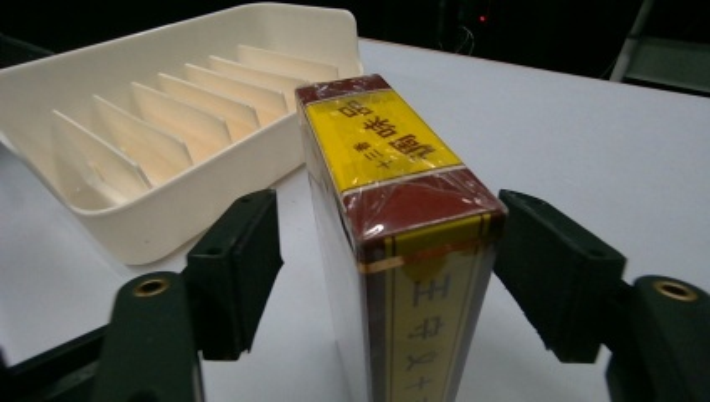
**Question:** What's nearer the camera in this picture, the surface at (74, 262) or the surface at (374, 372)?
**Answer:** surface at (374, 372)

**Question:** What's the camera's distance to the surface at (444, 159), in m? A rough figure will do.
**Answer:** 0.06

**Question:** how much further is the surface at (702, 104) than the surface at (267, 116) from the cam
Report lengths in m. A rough figure will do.
**Answer:** 0.06

**Question:** If I'm looking through this camera, how far away is the box at (394, 208), in m? A rough figure will do.
**Answer:** 0.05

**Question:** Estimate the depth separation of the surface at (705, 146) relative to the surface at (436, 345). Report lengths in m. A rough figure will do.
**Answer:** 0.20

**Question:** If you measured straight from the surface at (436, 345) to the box at (394, 208) with a ruler, what would you get, in m? A rough figure will do.
**Answer:** 0.03

